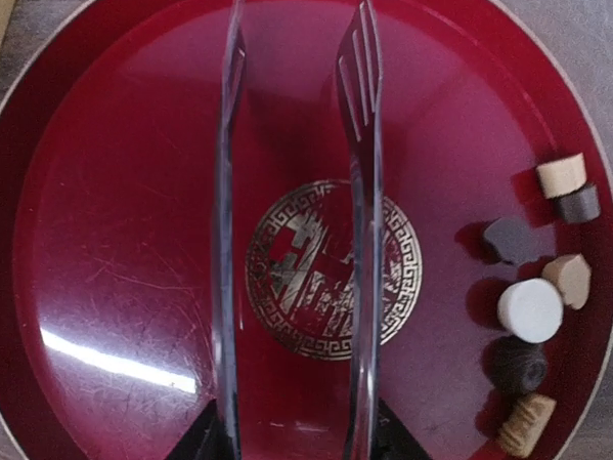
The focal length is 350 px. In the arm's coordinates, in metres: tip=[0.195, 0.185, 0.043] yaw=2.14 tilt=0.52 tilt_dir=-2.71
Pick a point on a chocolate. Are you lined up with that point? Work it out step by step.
Chocolate: pixel (518, 369)
Where the gripper would land: (289, 378)
Offset right in the picture ~ 0.101 m
Offset up in the picture ~ -0.006 m, after correcting for the viewing angle (in raw pixels, the point is above the landing spot)
Picture right, in the arm's axes = (cos(yaw), sin(yaw)) = (cos(2.14), sin(2.14)) = (-0.539, 0.842)
Picture up, in the arm's axes = (-sin(yaw), cos(yaw)) = (-0.842, -0.539)
Move = offset right * picture right + offset up * picture up = 0.101 * (-0.539, 0.842) + (-0.006) * (-0.842, -0.539) = (-0.049, 0.088) m
Target = tip + move = (0.195, 0.185) + (-0.049, 0.088) = (0.146, 0.273) m
Length of the move = sqrt((-0.049)**2 + 0.088**2) = 0.101 m
Lined up (within 0.02 m)? 0.101 >= 0.02, so no
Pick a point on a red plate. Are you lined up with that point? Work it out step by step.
Red plate: pixel (86, 265)
Where the gripper would land: (289, 378)
Offset right in the picture ~ -0.080 m
Offset up in the picture ~ 0.044 m
Picture right, in the arm's axes = (cos(yaw), sin(yaw)) = (cos(2.14), sin(2.14)) = (-0.539, 0.842)
Picture up, in the arm's axes = (-sin(yaw), cos(yaw)) = (-0.842, -0.539)
Move = offset right * picture right + offset up * picture up = -0.080 * (-0.539, 0.842) + 0.044 * (-0.842, -0.539) = (0.006, -0.091) m
Target = tip + move = (0.195, 0.185) + (0.006, -0.091) = (0.201, 0.094) m
Length of the move = sqrt(0.006**2 + (-0.091)**2) = 0.091 m
Lined up (within 0.02 m)? 0.091 >= 0.02, so no
